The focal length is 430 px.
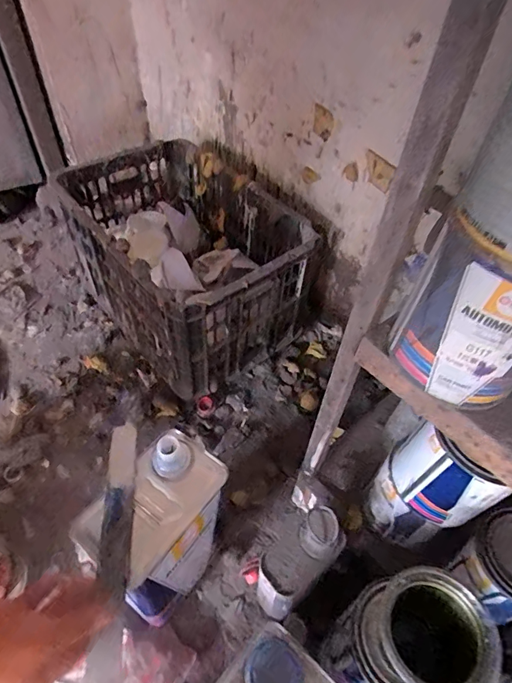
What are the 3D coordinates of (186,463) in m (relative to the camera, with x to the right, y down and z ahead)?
(-0.087, 0.152, 0.529)

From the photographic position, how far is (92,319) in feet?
3.28

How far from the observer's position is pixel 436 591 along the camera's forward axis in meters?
0.38

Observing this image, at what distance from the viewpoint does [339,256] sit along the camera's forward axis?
90.0 cm

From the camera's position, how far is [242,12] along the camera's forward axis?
76.9 centimetres

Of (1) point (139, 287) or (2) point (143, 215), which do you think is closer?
(1) point (139, 287)

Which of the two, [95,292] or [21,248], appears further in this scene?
[21,248]

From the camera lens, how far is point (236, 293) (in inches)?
27.09

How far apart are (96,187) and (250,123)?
35.9cm

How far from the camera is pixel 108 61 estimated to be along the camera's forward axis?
43.07 inches

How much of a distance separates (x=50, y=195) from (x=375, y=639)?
4.253ft

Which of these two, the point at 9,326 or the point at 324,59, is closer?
the point at 324,59

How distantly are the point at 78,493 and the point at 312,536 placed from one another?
0.43 metres

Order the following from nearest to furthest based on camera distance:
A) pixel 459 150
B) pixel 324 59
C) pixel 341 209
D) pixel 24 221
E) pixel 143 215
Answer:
pixel 459 150
pixel 324 59
pixel 341 209
pixel 143 215
pixel 24 221

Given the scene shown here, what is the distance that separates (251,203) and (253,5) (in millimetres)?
335

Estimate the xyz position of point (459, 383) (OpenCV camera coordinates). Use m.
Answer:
(0.158, 0.033, 0.330)

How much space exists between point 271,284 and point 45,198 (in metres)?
0.85

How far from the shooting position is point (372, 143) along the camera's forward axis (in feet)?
2.32

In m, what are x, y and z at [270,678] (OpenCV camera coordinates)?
(0.013, 0.313, 0.396)

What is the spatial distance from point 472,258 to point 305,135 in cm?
61.8

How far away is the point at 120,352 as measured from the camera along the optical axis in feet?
3.04

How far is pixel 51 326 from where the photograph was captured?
97.4cm

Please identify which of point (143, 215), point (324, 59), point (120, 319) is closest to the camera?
point (324, 59)
